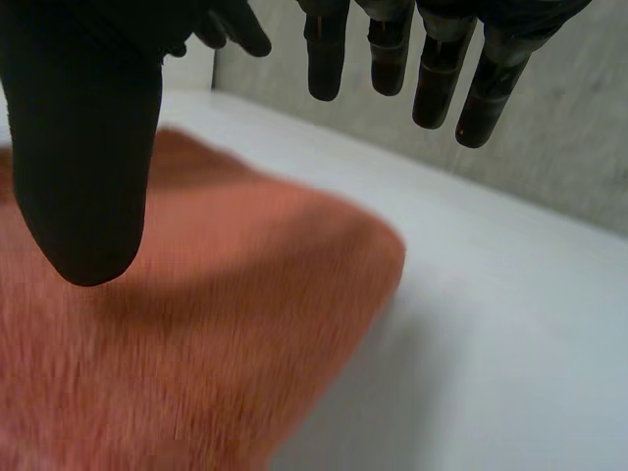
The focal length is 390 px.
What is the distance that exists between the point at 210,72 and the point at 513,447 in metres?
0.872

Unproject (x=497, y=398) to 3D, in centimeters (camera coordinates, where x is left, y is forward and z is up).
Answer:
(-10.2, 20.9, -9.1)

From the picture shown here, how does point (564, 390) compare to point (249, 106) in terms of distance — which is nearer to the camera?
point (564, 390)

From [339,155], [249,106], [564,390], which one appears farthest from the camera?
[249,106]

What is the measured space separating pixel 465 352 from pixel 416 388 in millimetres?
54

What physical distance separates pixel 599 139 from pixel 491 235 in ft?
0.738

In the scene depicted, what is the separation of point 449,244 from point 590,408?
0.191m

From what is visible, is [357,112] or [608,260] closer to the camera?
[608,260]

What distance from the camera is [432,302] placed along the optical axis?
0.284m

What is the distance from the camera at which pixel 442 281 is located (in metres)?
0.317

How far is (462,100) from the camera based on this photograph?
1.913 feet

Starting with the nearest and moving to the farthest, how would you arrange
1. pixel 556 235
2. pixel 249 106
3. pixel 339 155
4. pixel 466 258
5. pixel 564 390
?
pixel 564 390 → pixel 466 258 → pixel 556 235 → pixel 339 155 → pixel 249 106

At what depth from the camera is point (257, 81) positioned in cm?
80.9

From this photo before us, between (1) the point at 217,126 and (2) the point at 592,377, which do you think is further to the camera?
(1) the point at 217,126

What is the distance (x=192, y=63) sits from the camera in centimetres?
80.8

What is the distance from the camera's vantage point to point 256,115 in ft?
2.400

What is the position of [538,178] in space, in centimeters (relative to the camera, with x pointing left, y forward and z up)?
(-32.6, 55.0, 7.8)

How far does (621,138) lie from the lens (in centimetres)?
48.5

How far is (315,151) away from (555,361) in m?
0.437

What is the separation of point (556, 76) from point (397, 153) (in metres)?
0.247

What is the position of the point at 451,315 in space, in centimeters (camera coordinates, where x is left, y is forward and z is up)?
(-10.1, 27.5, -5.9)

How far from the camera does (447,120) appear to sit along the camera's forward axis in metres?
0.603

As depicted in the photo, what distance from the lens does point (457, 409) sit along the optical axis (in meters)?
0.197
